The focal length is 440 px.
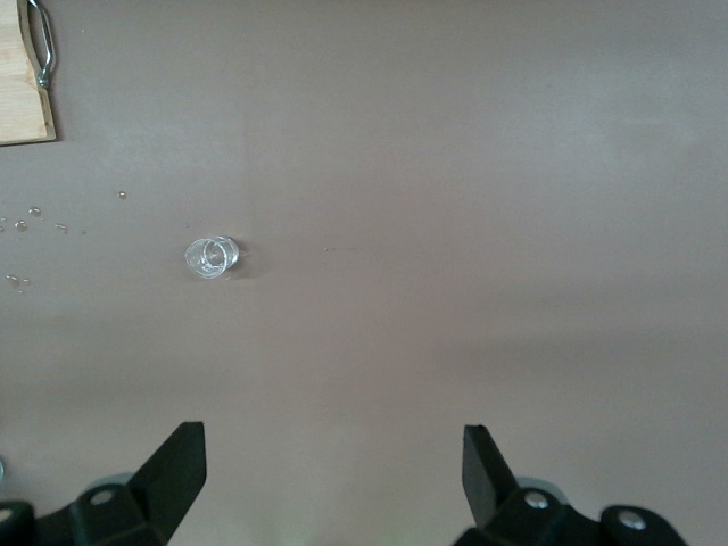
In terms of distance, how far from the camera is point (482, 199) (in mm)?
573

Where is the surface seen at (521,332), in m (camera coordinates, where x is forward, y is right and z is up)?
(0.606, 0.213, -0.079)

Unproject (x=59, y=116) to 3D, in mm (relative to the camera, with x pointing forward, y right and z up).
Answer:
(552, -389, 201)

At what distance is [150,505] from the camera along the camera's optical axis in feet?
0.371

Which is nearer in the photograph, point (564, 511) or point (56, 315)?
point (564, 511)

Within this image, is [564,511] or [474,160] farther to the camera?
[474,160]

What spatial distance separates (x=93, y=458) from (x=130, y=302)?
0.817ft

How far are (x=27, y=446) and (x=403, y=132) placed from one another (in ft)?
2.277

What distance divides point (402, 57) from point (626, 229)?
1.206 ft

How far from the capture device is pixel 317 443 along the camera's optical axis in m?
0.636

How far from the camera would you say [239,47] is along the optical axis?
0.538 meters

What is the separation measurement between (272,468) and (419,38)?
2.026 ft

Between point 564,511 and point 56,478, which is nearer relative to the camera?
point 564,511

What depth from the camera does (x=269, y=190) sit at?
0.570m

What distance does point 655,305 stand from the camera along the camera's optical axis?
23.59 inches

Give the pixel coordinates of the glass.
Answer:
(213,257)

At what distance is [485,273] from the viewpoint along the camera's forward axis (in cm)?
59.1

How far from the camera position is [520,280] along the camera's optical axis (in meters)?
0.593
